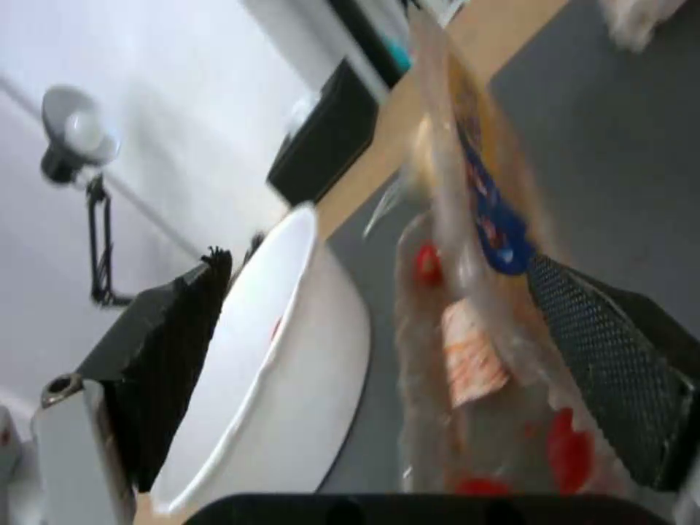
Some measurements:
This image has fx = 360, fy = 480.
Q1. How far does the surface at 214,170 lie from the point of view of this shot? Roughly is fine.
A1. roughly 85 cm

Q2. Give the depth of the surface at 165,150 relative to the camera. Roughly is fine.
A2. roughly 84 cm

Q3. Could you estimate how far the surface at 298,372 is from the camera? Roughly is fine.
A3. roughly 26 cm

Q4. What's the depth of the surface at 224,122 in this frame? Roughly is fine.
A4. roughly 78 cm

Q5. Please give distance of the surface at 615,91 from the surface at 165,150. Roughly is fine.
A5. roughly 87 cm

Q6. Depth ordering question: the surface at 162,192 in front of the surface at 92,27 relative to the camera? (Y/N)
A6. N

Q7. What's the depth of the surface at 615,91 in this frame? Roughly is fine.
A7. roughly 24 cm

